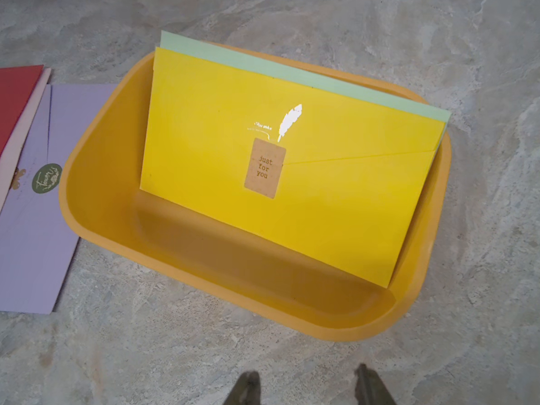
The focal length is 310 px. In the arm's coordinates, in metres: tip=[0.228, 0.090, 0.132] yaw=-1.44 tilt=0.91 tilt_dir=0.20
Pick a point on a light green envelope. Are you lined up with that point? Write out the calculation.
Light green envelope: at (308, 78)
Spot straight below the gripper: (323, 372)
Gap right in the picture ~ -0.004 m
Gap up in the picture ~ 0.161 m
Picture right, in the arm's axes = (cos(yaw), sin(yaw)) = (cos(-1.44), sin(-1.44)) = (0.130, -0.991)
Picture up, in the arm's axes = (-sin(yaw), cos(yaw)) = (0.991, 0.130)
Move = gap right * picture right + gap up * picture up = -0.004 * (0.130, -0.991) + 0.161 * (0.991, 0.130) = (0.159, 0.025) m
New position = tip + move = (0.228, 0.090) + (0.159, 0.025) = (0.387, 0.115) m
Length of the move = sqrt(0.159**2 + 0.025**2) = 0.161 m
Lined up (within 0.02 m)? 0.161 >= 0.02, so no
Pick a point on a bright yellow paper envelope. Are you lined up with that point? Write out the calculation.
Bright yellow paper envelope: at (332, 202)
Spot straight below the gripper: (323, 372)
Gap right in the picture ~ 0.009 m
Gap up in the picture ~ 0.100 m
Picture right, in the arm's axes = (cos(yaw), sin(yaw)) = (cos(-1.44), sin(-1.44)) = (0.130, -0.991)
Picture up, in the arm's axes = (-sin(yaw), cos(yaw)) = (0.991, 0.130)
Move = gap right * picture right + gap up * picture up = 0.009 * (0.130, -0.991) + 0.100 * (0.991, 0.130) = (0.100, 0.004) m
New position = tip + move = (0.228, 0.090) + (0.100, 0.004) = (0.328, 0.094) m
Length of the move = sqrt(0.100**2 + 0.004**2) = 0.100 m
Lined up (within 0.02 m)? 0.100 >= 0.02, so no
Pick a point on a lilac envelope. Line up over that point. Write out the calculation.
Lilac envelope: at (24, 241)
Spot straight below the gripper: (323, 372)
Gap right in the picture ~ -0.256 m
Gap up in the picture ~ 0.091 m
Picture right, in the arm's axes = (cos(yaw), sin(yaw)) = (cos(-1.44), sin(-1.44)) = (0.130, -0.991)
Picture up, in the arm's axes = (-sin(yaw), cos(yaw)) = (0.991, 0.130)
Move = gap right * picture right + gap up * picture up = -0.256 * (0.130, -0.991) + 0.091 * (0.991, 0.130) = (0.057, 0.266) m
New position = tip + move = (0.228, 0.090) + (0.057, 0.266) = (0.285, 0.356) m
Length of the move = sqrt(0.057**2 + 0.266**2) = 0.272 m
Lined up already (within 0.02 m)? 0.272 >= 0.02, so no
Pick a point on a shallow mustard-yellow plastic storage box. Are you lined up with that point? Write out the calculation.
Shallow mustard-yellow plastic storage box: at (71, 183)
Spot straight below the gripper: (323, 372)
Gap right in the picture ~ -0.153 m
Gap up in the picture ~ 0.099 m
Picture right, in the arm's axes = (cos(yaw), sin(yaw)) = (cos(-1.44), sin(-1.44)) = (0.130, -0.991)
Picture up, in the arm's axes = (-sin(yaw), cos(yaw)) = (0.991, 0.130)
Move = gap right * picture right + gap up * picture up = -0.153 * (0.130, -0.991) + 0.099 * (0.991, 0.130) = (0.078, 0.164) m
New position = tip + move = (0.228, 0.090) + (0.078, 0.164) = (0.306, 0.254) m
Length of the move = sqrt(0.078**2 + 0.164**2) = 0.182 m
Lined up (within 0.02 m)? 0.182 >= 0.02, so no
